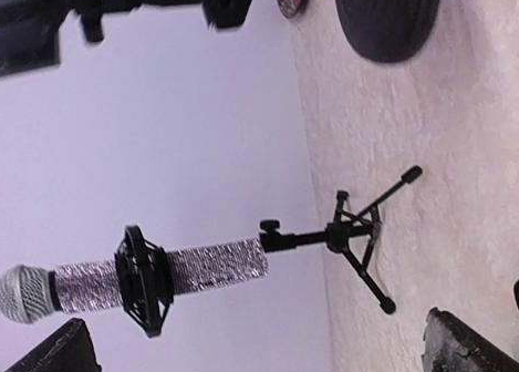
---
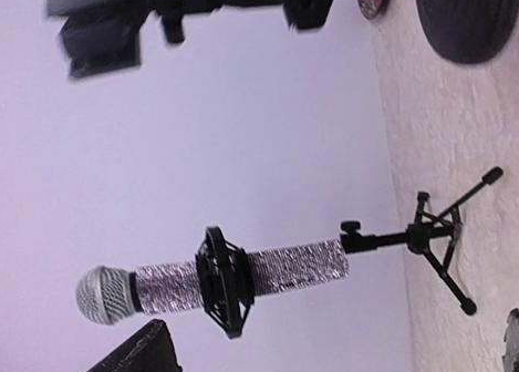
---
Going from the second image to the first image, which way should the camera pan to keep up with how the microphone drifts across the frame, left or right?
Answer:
Left
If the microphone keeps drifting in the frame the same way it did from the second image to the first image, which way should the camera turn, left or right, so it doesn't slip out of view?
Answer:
Left
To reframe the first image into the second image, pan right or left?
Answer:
Left
